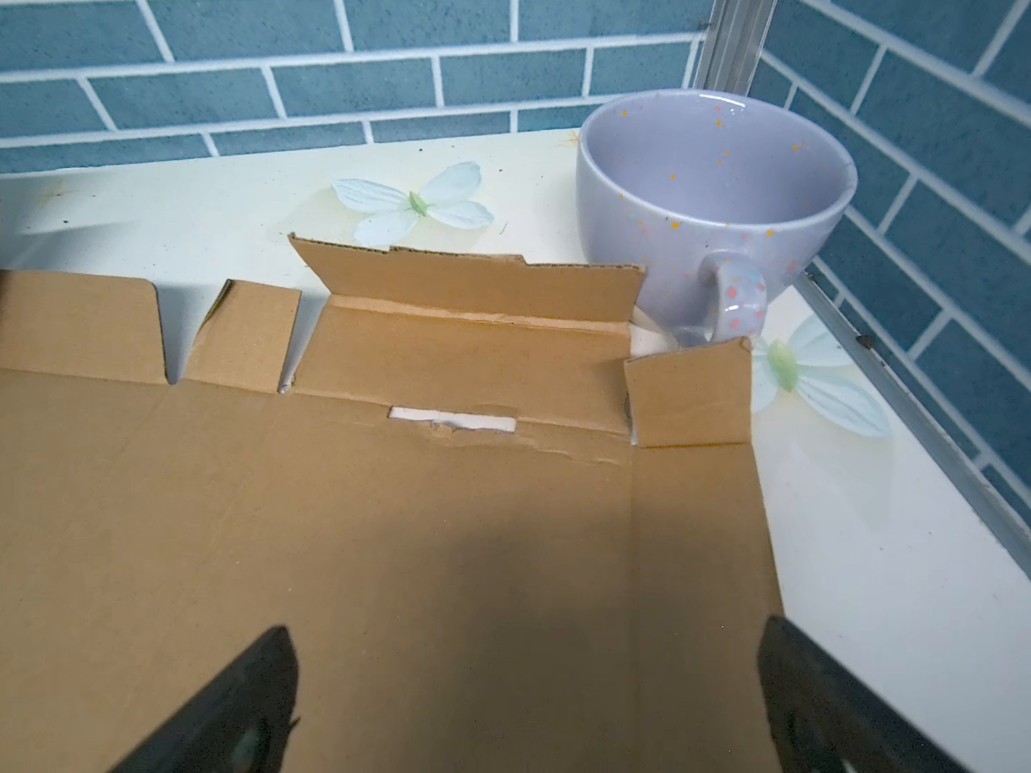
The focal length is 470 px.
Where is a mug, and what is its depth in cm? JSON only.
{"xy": [717, 185], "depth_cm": 25.6}
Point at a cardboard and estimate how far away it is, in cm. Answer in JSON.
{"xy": [519, 590], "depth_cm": 16.6}
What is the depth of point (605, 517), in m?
0.18
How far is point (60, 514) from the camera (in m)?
0.18
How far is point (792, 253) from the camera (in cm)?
18.1
